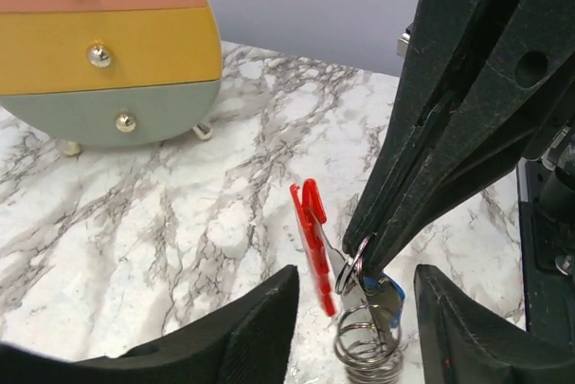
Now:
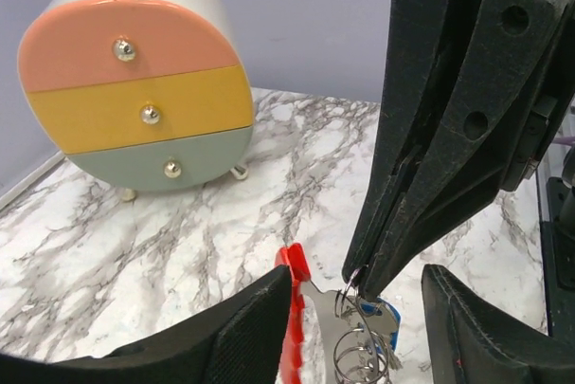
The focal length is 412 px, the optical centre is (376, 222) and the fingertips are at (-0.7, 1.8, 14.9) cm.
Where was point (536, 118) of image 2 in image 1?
out of view
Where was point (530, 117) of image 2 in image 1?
out of view
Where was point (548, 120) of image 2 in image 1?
out of view
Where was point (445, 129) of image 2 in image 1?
[492, 71]
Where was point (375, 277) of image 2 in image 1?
[384, 248]
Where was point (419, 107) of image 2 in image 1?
[459, 42]
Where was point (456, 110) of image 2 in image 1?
[508, 48]
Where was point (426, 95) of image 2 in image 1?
[470, 27]
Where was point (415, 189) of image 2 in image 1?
[445, 144]
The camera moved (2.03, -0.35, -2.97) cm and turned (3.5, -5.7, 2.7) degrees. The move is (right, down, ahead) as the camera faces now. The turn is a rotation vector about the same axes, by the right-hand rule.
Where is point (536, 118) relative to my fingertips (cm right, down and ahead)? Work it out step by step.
Same point in image 1: out of view, so can't triangulate
Depth by eye ≈ 15.2 cm
Right of the camera = (x - centre x) · depth / focal length = (536 - 376) · 15.2 / 412 = 5.9 cm
Down from the camera = (y - centre y) · depth / focal length = (118 - 222) · 15.2 / 412 = -3.8 cm
Offset = (right, down, depth) - fingertips = (5.9, -3.8, 15.2) - (-0.7, 1.8, 14.9) = (6.6, -5.6, 0.3) cm
Between the fingers? no
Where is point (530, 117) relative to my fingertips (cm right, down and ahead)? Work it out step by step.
Same point in image 1: out of view, so can't triangulate
Depth by eye ≈ 15.2 cm
Right of the camera = (x - centre x) · depth / focal length = (530 - 376) · 15.2 / 412 = 5.7 cm
Down from the camera = (y - centre y) · depth / focal length = (117 - 222) · 15.2 / 412 = -3.9 cm
Offset = (right, down, depth) - fingertips = (5.7, -3.9, 15.2) - (-0.7, 1.8, 14.9) = (6.4, -5.7, 0.3) cm
Between the fingers? no
